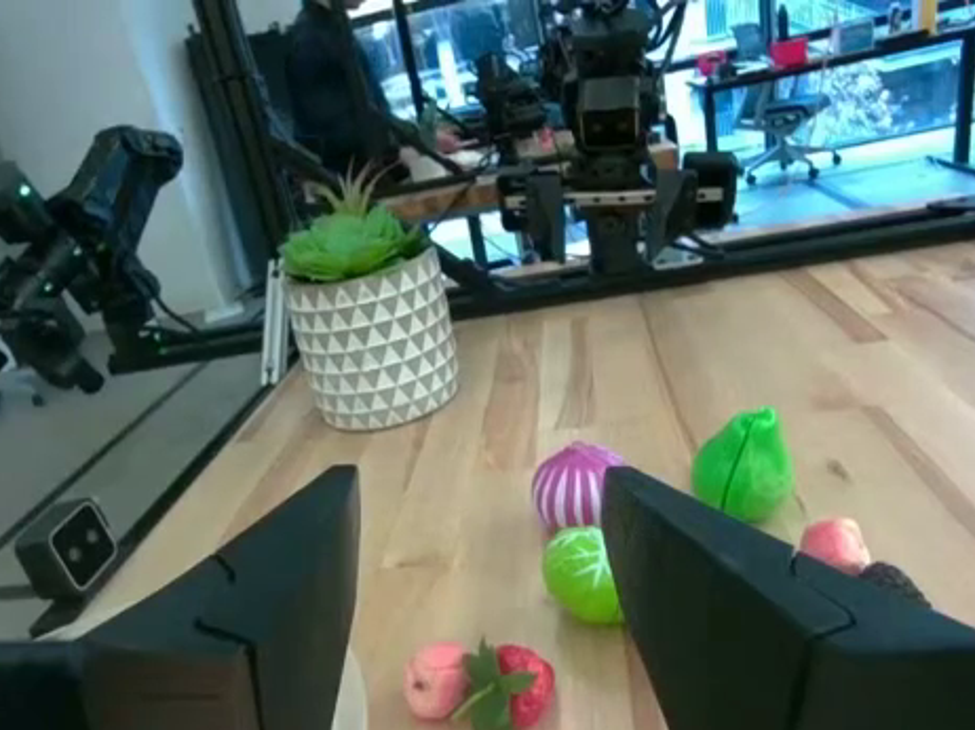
Along the gripper's forward direction, how far do the fingertips have left to the magenta striped onion, in m?
0.237 m

If I want the fingers aimed exactly at the green toy cabbage at (579, 581), how do I shift them without going forward, in m?
0.054 m right and 0.136 m down

The magenta striped onion is to the right of the end effector, true? Return a boolean.
True

How far ahead of your fingertips is the green toy cabbage at (579, 581), counting only the way the gripper faces, in m?
0.161 m

